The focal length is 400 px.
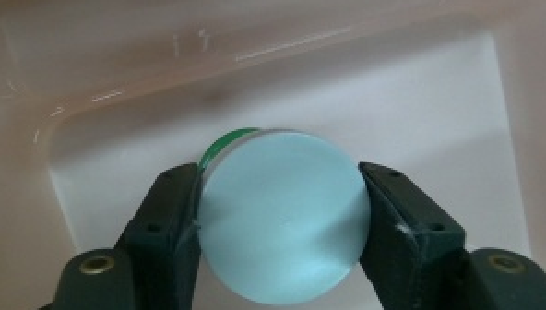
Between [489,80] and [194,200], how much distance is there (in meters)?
0.164

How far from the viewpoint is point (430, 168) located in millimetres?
193

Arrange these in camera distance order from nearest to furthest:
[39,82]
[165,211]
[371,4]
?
[165,211], [39,82], [371,4]

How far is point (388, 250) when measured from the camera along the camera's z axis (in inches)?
3.37

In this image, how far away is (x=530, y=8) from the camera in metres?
0.182

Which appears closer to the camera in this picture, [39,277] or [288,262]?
[288,262]

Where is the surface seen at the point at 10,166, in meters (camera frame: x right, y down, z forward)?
(-0.104, 0.005, 0.150)

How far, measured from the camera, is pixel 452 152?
19.4cm

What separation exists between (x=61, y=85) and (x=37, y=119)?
0.053ft

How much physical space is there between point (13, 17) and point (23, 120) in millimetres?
38

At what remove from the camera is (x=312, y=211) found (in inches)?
3.60

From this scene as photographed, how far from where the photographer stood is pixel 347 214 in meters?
0.093

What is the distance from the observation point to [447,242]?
0.245 ft

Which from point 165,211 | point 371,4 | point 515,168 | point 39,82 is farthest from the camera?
point 515,168

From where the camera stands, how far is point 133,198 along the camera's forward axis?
0.535 feet

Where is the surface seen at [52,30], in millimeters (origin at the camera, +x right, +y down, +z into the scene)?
(-84, -48, 147)

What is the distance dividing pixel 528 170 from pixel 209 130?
0.151m

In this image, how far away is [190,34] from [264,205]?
97mm

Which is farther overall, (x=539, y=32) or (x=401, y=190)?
(x=539, y=32)

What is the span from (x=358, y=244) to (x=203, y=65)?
0.335 feet

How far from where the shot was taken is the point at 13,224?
152 mm

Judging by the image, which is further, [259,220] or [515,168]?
[515,168]

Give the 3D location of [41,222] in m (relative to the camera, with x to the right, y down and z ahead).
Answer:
(-0.094, 0.027, 0.154)
